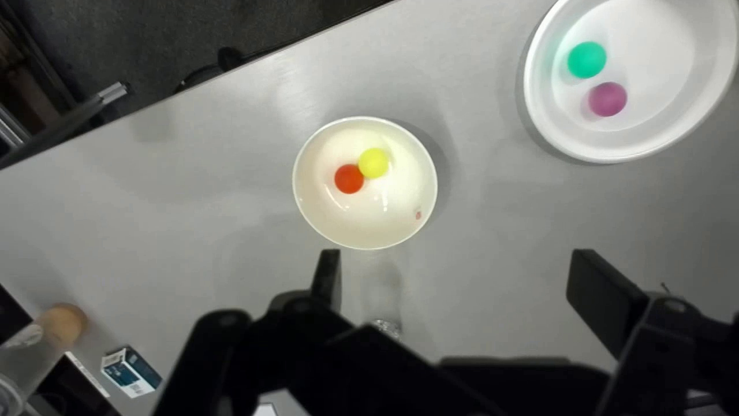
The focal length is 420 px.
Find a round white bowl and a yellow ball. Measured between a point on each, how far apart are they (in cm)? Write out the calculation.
Round white bowl: at (370, 228), depth: about 56.8 cm
Yellow ball: at (376, 162), depth: about 52.2 cm
Difference in the image plane: about 8.4 cm
Depth difference = 56.8 - 52.2 = 4.6 cm
Distance = sqrt(difference in the image plane^2 + depth difference^2) = sqrt(8.4^2 + 4.6^2) = 9.6 cm
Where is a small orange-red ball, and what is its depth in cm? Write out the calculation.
Position in the image: (346, 180)
Edges: (341, 166), (356, 192)
Span in pixels = sqrt((356 - 341)^2 + (192 - 166)^2) = 30 px
Actual span: about 3.9 cm
Distance = focal length * actual span / span in pixels = 420 * 3.9 / 30 = 54.6 cm
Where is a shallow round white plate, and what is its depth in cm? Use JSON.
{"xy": [670, 63], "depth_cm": 48.6}
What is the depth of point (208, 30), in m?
1.23
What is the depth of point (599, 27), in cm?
47.7
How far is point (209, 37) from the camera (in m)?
1.24
